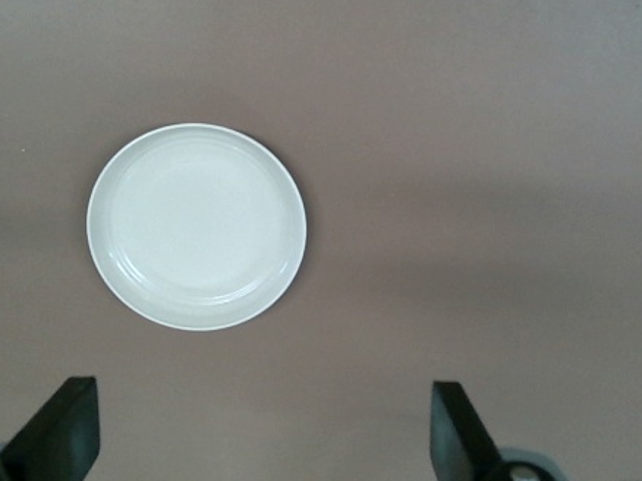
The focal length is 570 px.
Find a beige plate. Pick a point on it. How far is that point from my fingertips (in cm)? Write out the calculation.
Where the fingertips would meet: pixel (269, 393), depth ≈ 16.4 cm
Beige plate: pixel (197, 226), depth ≈ 53.9 cm
Forward = object depth − fingertip depth = 53.9 − 16.4 = 37.5 cm
Right of the fingertips ≈ -9.4 cm
Down from the fingertips ≈ -2.2 cm
Distance = √(forward² + right² + down²) = √(37.5² + (-9.4)² + (-2.2)²) = 38.7 cm
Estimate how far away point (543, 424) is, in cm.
60.5
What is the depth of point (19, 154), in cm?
52.0
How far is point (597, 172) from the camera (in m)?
0.542
